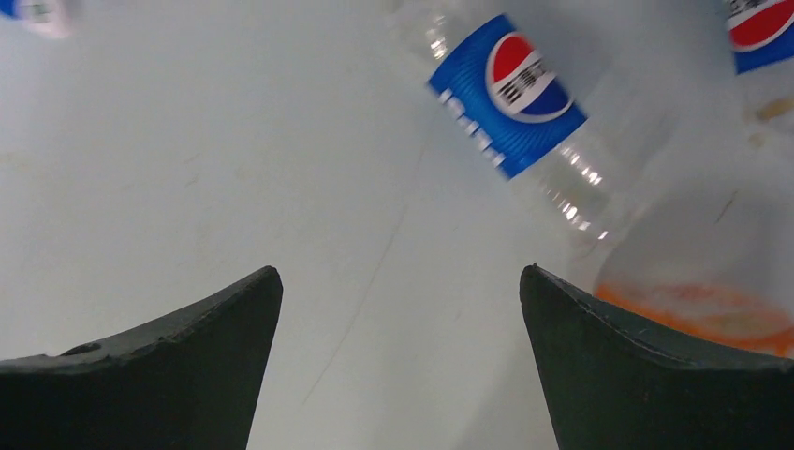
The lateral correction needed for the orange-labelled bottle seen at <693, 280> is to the right.
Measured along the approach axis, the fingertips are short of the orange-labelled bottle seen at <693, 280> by 2.6 in.
